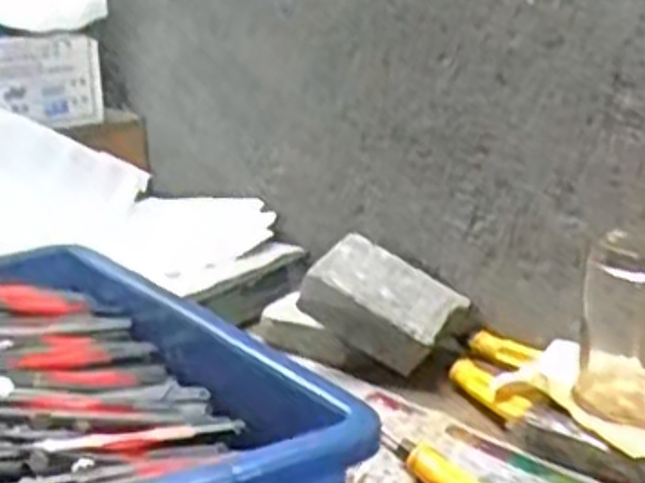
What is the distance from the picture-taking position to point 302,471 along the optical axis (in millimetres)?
365

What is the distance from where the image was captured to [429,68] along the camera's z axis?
1.969 ft

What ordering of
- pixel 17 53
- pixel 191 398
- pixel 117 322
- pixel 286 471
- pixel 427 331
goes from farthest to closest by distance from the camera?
1. pixel 17 53
2. pixel 427 331
3. pixel 117 322
4. pixel 191 398
5. pixel 286 471

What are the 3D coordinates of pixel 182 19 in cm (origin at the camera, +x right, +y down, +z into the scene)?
(-9.9, -15.7, 75.7)

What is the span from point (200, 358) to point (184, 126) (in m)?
0.324

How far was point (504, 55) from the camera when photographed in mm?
557

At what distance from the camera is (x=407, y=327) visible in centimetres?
56.6

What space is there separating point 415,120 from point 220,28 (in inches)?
7.31

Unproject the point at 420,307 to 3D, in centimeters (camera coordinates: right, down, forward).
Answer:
(5.4, 3.6, 58.8)

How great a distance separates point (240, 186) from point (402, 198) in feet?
0.492

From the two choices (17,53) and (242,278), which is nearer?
(242,278)

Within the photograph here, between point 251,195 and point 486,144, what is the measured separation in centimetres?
20.6

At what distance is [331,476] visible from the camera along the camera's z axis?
378mm

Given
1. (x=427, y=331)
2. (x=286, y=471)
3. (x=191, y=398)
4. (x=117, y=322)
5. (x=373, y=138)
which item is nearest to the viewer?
(x=286, y=471)

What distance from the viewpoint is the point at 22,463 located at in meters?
0.384

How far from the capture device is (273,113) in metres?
0.710

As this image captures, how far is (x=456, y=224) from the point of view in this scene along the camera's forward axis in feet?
1.995

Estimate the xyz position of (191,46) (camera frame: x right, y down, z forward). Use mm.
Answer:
(-93, -138, 759)

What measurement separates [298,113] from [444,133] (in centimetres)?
12.5

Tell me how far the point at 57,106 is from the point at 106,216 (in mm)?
188

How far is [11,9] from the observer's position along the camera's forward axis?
2.436ft

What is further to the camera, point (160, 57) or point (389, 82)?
point (160, 57)

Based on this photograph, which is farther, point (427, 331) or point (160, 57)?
point (160, 57)
